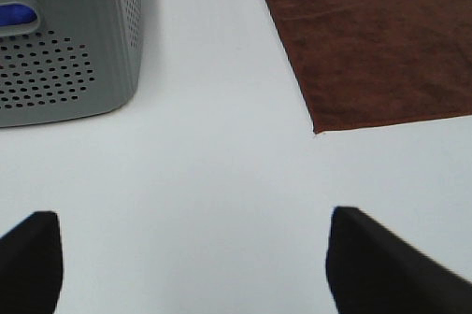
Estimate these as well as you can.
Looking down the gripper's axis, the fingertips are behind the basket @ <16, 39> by 11.1 inches.
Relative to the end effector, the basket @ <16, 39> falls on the left.
